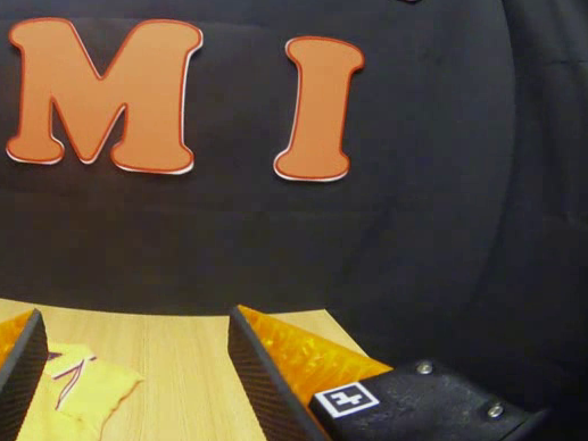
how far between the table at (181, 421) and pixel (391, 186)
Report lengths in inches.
26.4 in.
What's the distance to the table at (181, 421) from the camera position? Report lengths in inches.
18.0 in.
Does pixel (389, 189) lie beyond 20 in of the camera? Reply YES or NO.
YES.
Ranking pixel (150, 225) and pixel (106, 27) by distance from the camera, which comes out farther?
Pixel (150, 225).
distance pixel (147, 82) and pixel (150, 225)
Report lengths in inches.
12.3 in.
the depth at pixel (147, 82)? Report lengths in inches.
22.3 in.
